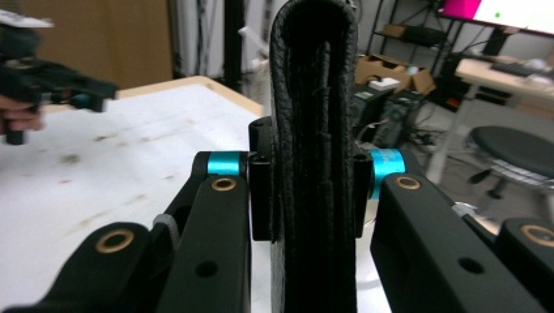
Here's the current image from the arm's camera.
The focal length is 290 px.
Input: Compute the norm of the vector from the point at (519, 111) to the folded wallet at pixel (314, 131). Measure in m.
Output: 1.88
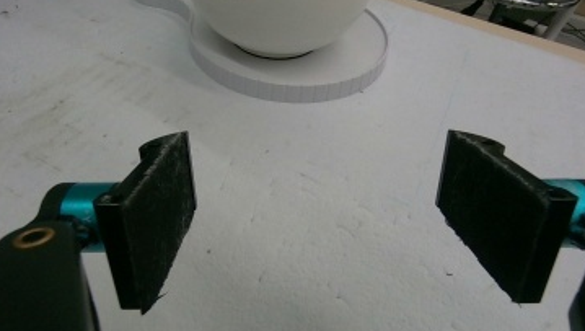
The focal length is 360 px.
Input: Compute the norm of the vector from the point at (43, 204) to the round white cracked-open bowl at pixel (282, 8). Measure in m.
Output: 0.17
